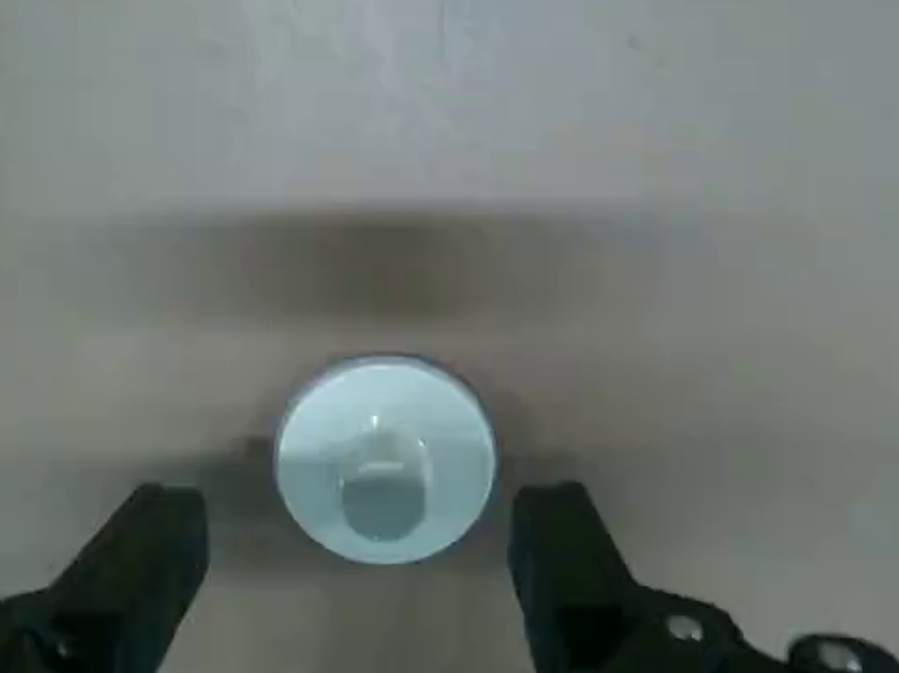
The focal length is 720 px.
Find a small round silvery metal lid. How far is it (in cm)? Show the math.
Location: (381, 459)
Edges: (274, 460), (496, 460)
Size in the image = 496 - 274 = 222 px
Physical size ≈ 6.0 cm
Depth = focal length · physical size / size in the image = 720 · 6.0 / 222 = 19.5 cm
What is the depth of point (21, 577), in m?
0.206
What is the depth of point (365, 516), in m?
0.191
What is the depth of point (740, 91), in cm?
18.7
